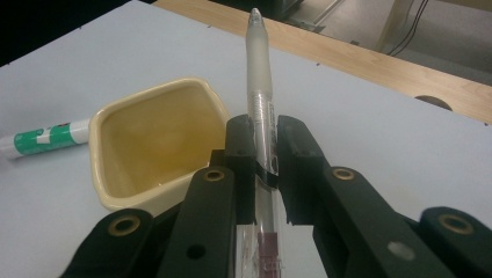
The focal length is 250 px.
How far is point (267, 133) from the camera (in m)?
0.099
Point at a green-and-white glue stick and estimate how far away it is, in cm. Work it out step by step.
Position in the image: (64, 136)
Endpoints: (43, 129), (47, 149)
Apparent span = √((47 - 43)² + (149 - 129)²) = 20 px
Real span ≈ 2.2 cm
Depth = focal length × real span / apparent span = 250 × 2.2 / 20 = 27.5 cm
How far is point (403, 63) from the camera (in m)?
0.376
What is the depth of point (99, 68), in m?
0.370
